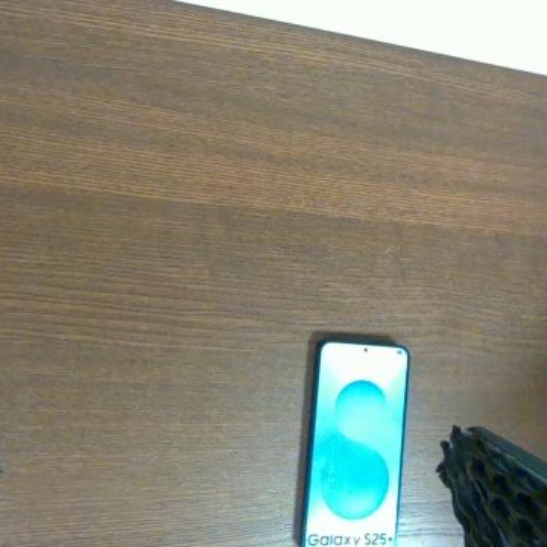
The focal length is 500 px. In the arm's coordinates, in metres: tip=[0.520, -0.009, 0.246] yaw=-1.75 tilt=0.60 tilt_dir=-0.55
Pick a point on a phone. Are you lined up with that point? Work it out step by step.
Phone: pixel (357, 447)
Where the gripper would land if lowered vertically: (139, 356)
Offset right in the image ≈ 0.162 m
Offset up in the image ≈ -0.067 m
Image right, in the arm's axes = (cos(yaw), sin(yaw)) = (cos(-1.75), sin(-1.75)) = (-0.178, -0.984)
Image up, in the arm's axes = (-sin(yaw), cos(yaw)) = (0.984, -0.178)
Move = offset right × image right + offset up × image up = 0.162 × (-0.178, -0.984) + (-0.067) × (0.984, -0.178) = (-0.095, -0.147) m
Target = tip + move = (0.520, -0.009) + (-0.095, -0.147) = (0.425, -0.156) m
Length of the move = √((-0.095)² + (-0.147)²) = 0.175 m
Lined up (within 0.02 m)? 0.175 ≥ 0.02, so no
